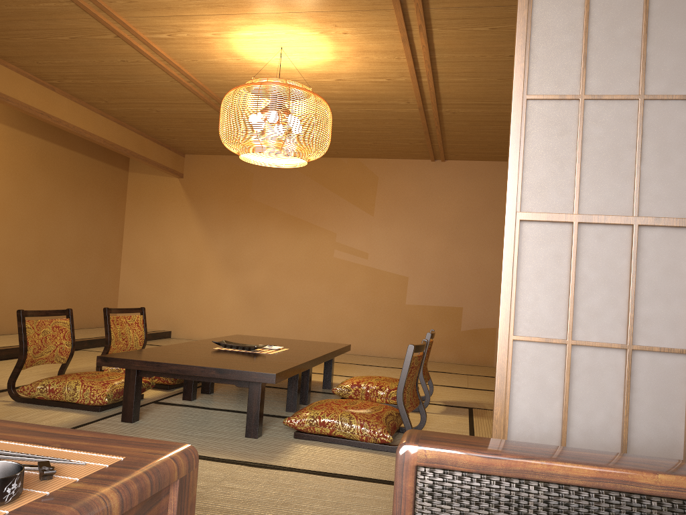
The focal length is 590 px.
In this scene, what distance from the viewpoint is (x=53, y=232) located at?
6853 millimetres

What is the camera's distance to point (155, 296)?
8.09 metres

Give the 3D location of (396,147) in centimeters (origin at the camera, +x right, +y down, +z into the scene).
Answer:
(62, -142, 694)

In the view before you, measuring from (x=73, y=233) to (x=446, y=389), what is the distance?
4866 mm

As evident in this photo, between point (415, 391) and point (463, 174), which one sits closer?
point (415, 391)

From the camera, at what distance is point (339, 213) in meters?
7.63

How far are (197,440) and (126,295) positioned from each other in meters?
5.73

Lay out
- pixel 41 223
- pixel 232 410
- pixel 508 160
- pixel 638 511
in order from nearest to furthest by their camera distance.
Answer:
1. pixel 638 511
2. pixel 508 160
3. pixel 232 410
4. pixel 41 223

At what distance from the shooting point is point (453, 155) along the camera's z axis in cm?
711

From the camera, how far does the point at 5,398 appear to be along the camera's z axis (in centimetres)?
359

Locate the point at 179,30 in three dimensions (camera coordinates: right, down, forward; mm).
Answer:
(-1124, -1644, 4092)

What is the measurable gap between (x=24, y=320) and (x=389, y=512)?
257 centimetres

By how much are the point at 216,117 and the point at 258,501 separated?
15.7 ft

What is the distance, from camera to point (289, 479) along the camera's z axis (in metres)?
2.44

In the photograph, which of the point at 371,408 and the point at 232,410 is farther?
the point at 232,410

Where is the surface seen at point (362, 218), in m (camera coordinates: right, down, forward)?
(0.25, -0.64, 7.57)

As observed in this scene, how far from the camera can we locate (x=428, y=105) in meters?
5.33

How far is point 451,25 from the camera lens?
3.74m

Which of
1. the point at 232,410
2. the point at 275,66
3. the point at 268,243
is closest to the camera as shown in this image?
the point at 232,410

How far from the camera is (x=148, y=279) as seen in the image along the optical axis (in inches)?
320

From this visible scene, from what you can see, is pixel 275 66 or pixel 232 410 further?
pixel 275 66

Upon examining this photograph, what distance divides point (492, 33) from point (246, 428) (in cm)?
285

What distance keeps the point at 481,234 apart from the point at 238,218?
3162 millimetres
